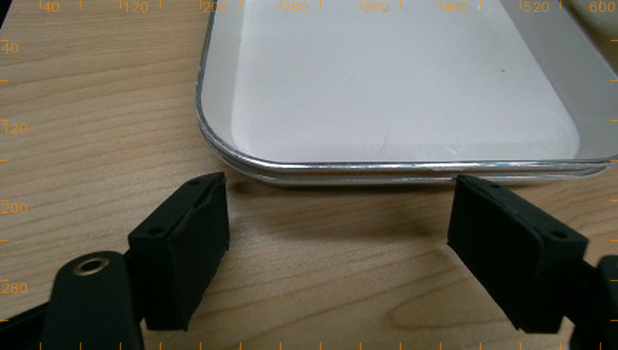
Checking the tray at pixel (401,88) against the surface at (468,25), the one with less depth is the tray at pixel (401,88).
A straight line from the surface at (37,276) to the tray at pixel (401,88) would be 0.144m long.
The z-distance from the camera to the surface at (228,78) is 0.127m.
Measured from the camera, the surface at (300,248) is 0.104m away.
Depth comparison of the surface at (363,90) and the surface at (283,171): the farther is the surface at (363,90).
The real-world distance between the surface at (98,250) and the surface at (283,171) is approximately 0.065m.
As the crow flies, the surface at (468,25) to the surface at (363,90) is 0.077m.
